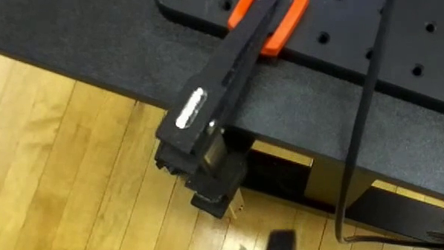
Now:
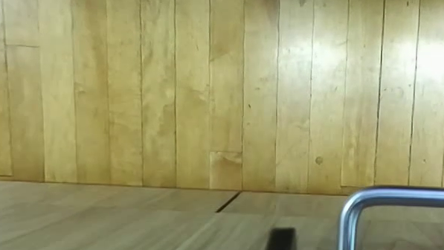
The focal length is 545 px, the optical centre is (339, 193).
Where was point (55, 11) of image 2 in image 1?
[13, 209]
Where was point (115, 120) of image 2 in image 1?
out of view
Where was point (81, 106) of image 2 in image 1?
out of view
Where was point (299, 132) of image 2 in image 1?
out of view
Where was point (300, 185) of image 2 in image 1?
out of view
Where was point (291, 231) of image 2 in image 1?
on the gripper
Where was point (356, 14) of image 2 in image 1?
out of view
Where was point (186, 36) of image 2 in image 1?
out of view
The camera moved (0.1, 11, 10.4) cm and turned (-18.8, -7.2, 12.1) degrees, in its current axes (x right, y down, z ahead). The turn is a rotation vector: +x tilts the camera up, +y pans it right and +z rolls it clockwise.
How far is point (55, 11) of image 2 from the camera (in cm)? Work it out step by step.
In image 1: (13, 209)
Lens distortion: small
With the camera's turn undone = (13, 209) rotated by (18.8, 7.2, -12.1) degrees = (85, 91)
Parallax in y = 91 - 11 = 80 px
Pixels from centre = 91 - 193 = -102 px
Depth = (focal length * move down - pixels from centre * move ahead) / parallax = (545 * 11 - (-102) * 10.4) / 80 = (5995 - (-1060.8)) / 80 = 7055.8 / 80 = 88.2 cm
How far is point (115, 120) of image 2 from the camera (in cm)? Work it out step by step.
In image 1: out of view, so can't triangulate
Depth ≈ 91.1 cm
